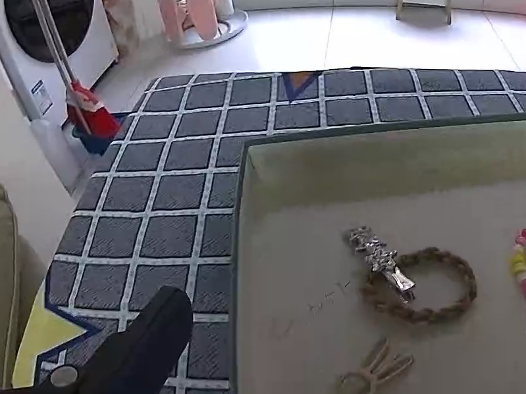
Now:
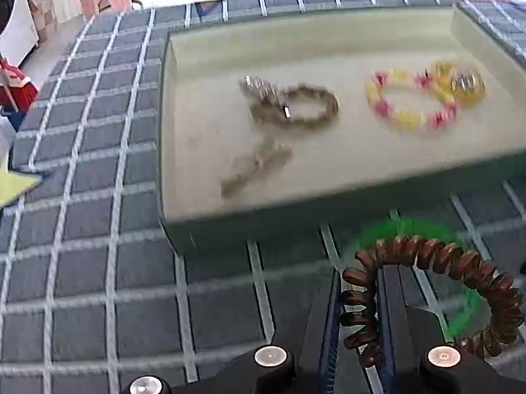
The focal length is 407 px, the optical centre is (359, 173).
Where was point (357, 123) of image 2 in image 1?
[497, 308]
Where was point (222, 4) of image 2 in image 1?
[318, 80]
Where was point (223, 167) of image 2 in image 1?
[320, 383]
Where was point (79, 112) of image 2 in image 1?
[131, 240]
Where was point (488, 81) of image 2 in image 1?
out of view
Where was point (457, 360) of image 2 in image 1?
out of view
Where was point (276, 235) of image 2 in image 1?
out of view
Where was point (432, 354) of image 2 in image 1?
out of view
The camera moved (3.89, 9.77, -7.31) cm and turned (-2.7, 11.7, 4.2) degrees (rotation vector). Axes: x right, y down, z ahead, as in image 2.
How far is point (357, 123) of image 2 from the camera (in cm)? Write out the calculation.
Match in image 1: (497, 308)
Lens distortion: too large to triangulate
Estimated depth ≈ 29.1 cm
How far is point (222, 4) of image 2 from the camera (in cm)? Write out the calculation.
Match in image 1: (318, 80)
Lens distortion: too large to triangulate
Estimated depth ≈ 41.7 cm
